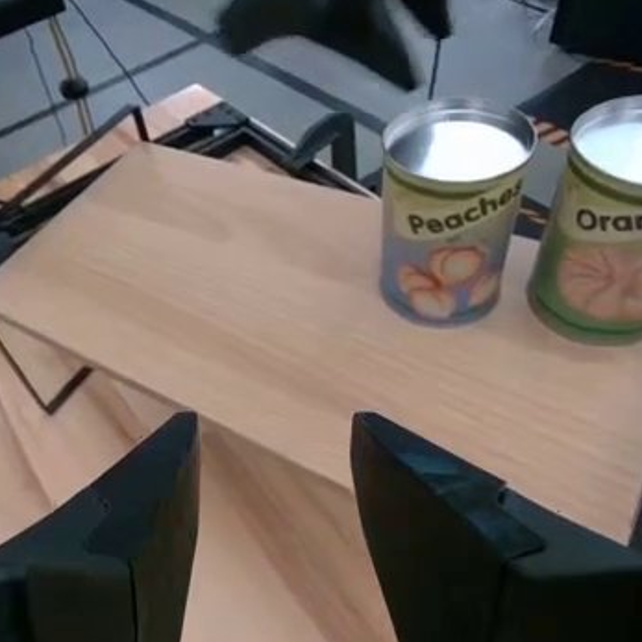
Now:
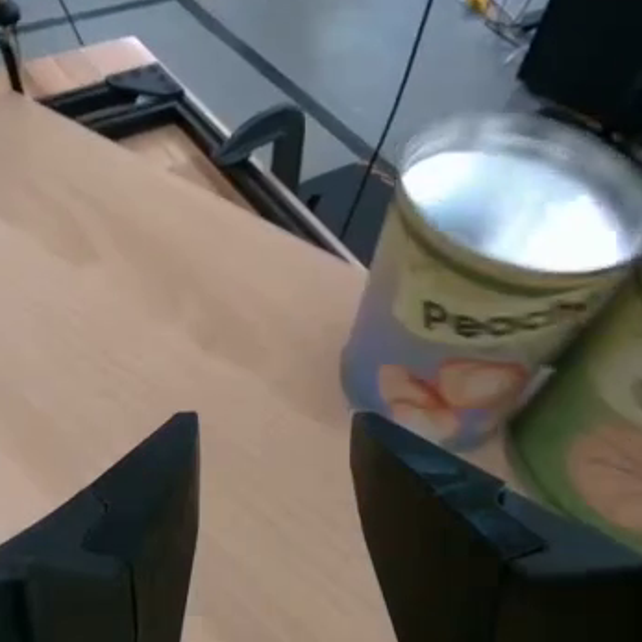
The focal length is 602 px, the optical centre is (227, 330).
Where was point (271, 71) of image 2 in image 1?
[308, 88]
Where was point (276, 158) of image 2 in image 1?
[335, 155]
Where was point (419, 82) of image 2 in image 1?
[451, 68]
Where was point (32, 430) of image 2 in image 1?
[220, 338]
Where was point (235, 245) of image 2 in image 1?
[323, 210]
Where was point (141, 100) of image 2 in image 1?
[218, 132]
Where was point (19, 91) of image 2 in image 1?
[145, 139]
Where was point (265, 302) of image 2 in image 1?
[351, 241]
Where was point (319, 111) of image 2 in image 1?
[357, 113]
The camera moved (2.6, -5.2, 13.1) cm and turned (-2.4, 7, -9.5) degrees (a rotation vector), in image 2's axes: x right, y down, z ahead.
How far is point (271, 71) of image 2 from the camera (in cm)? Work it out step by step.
Match in image 1: (308, 88)
Lens distortion: small
Corrected for the turn = (308, 88) rotated by (2.4, -7, 9.5) degrees = (276, 72)
Parallax in x = 276 − 271 = 5 px, too small to triangulate
Depth by eye ≈ 238.1 cm
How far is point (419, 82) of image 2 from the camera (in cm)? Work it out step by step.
Match in image 1: (451, 68)
Lens distortion: small
Corrected for the turn = (451, 68) rotated by (2.4, -7, 9.5) degrees = (415, 83)
Parallax in x = 415 − 419 = -4 px, too small to triangulate
Depth by eye ≈ 235.0 cm
